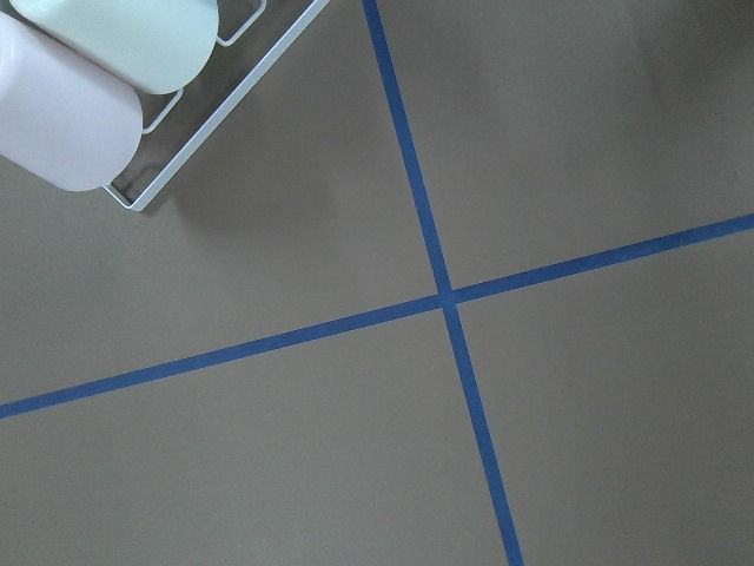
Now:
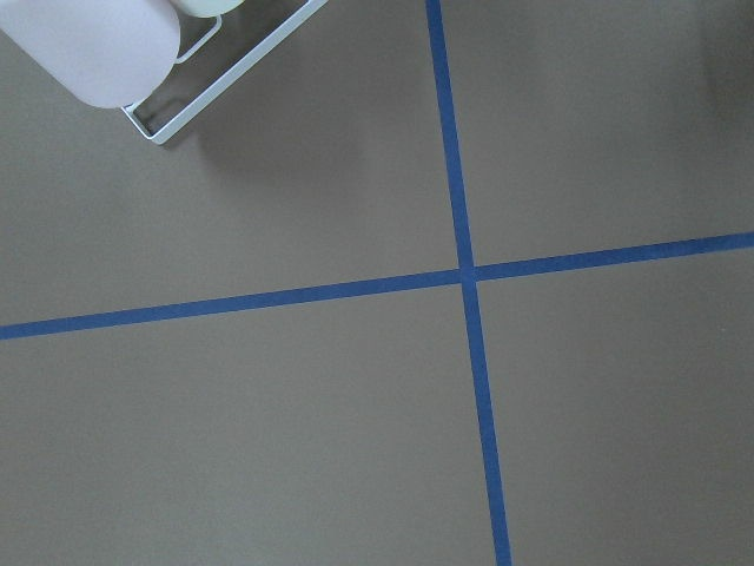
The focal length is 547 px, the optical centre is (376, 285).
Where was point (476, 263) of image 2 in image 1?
[454, 286]
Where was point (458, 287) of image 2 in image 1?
[440, 311]
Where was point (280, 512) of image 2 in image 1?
[297, 550]
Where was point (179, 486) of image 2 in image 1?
[197, 537]
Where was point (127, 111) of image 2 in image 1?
[105, 185]
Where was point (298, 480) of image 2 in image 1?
[310, 517]
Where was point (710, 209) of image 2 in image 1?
[672, 206]
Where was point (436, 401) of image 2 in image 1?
[433, 424]
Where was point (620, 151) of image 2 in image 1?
[577, 162]
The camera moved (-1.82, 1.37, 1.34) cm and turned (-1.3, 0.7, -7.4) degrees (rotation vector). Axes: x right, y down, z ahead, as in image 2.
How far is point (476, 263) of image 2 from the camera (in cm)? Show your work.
Match in image 1: (454, 286)
Lens distortion: small
Without the rotation = (454, 286) rotated by (1.3, -0.7, 7.4) degrees = (447, 283)
Parallax in x = 447 - 476 = -29 px
Pixels from centre = 447 - 376 = 71 px
Depth = (focal length * move right - pixels from centre * move ahead) / parallax = (547 * (-1.82) - 71 * 1.34) / (-29) = (-995.54 - 95.14) / (-29) = -1090.68 / (-29) = 37.6 cm
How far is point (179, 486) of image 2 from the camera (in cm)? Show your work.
Match in image 1: (197, 537)
Lens distortion: small
Without the rotation = (197, 537) rotated by (1.3, -0.7, 7.4) degrees = (161, 498)
Parallax in x = 161 - 179 = -18 px
Pixels from centre = 161 - 376 = -215 px
Depth = (focal length * move right - pixels from centre * move ahead) / parallax = (547 * (-1.82) - (-215) * 1.34) / (-18) = (-995.54 - (-288.1)) / (-18) = -707.44 / (-18) = 39.3 cm
